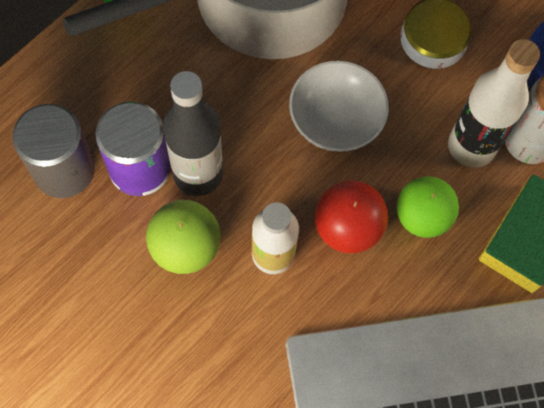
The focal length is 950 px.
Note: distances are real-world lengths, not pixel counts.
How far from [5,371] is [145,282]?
182mm

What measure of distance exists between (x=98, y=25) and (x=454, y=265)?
49.0cm

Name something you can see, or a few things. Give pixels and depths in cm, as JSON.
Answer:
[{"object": "bowl", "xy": [338, 105], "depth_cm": 116.2}, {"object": "can", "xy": [133, 148], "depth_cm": 102.3}]

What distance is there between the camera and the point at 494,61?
1.193 m

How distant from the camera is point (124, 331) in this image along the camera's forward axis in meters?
1.067

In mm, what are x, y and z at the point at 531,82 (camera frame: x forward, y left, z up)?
(1166, -320, 149)

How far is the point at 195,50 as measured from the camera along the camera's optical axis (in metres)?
1.188

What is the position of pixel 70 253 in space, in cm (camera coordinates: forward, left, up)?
(109.6, 23.4, -5.8)

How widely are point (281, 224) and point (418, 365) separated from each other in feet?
0.765

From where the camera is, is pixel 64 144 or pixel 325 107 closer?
pixel 64 144

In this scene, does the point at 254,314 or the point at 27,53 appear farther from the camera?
the point at 27,53

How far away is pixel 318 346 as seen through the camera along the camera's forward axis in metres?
1.054

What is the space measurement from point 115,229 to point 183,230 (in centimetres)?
11.7

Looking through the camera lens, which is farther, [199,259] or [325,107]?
[325,107]

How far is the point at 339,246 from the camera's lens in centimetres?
105.8

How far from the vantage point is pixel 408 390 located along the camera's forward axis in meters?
1.040

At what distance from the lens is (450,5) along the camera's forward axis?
117.8 cm

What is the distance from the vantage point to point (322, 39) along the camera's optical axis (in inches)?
46.64
